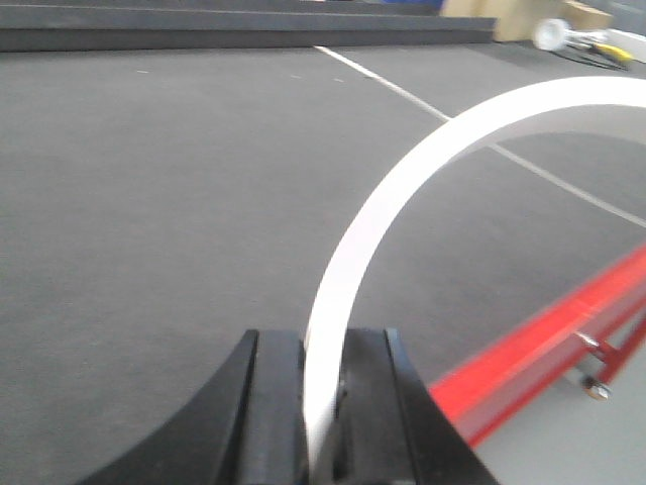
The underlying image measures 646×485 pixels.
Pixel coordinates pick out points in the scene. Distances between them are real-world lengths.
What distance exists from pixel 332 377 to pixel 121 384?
324mm

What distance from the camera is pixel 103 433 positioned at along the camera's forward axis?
0.343 metres

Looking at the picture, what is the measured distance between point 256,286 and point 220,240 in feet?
0.270

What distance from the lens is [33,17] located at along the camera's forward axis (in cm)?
85.9

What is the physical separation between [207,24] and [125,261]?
74.4cm

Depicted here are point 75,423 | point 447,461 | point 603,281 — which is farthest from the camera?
point 603,281

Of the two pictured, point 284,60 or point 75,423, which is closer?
point 75,423

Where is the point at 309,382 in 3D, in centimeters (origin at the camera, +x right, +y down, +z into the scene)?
(-0.1, 3.3, 10.4)

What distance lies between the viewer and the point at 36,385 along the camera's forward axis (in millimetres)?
363

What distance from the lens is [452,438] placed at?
8.1 cm

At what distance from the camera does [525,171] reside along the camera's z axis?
86.1 cm

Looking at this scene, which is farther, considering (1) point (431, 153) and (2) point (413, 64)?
(2) point (413, 64)

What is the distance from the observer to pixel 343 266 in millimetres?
126

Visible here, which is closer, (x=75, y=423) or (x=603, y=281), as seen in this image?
(x=75, y=423)

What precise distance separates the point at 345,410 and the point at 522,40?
2007mm

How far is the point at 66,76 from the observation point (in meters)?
0.850

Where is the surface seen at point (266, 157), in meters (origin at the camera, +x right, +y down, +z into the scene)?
(-0.070, -0.096, 0.735)

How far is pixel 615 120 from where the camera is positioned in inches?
5.90

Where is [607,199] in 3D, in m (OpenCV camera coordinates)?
(0.476, -0.036, 0.818)

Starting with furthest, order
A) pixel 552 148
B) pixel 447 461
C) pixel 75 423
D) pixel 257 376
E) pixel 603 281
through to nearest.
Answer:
pixel 552 148
pixel 603 281
pixel 75 423
pixel 257 376
pixel 447 461

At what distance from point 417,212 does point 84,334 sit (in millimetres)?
439

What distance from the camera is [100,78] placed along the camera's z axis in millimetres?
867

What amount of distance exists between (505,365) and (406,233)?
24.9cm
